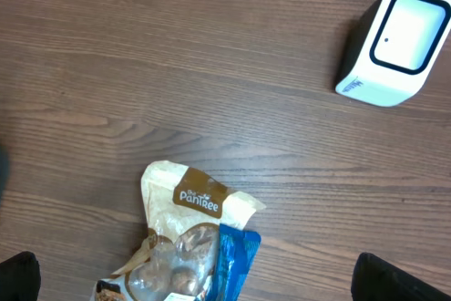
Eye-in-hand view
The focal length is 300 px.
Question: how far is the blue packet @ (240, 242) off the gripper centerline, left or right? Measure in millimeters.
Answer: Right 61 millimetres

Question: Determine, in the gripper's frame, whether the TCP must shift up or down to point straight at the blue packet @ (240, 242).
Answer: Down

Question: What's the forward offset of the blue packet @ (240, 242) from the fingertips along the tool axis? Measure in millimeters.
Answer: Approx. 226 millimetres

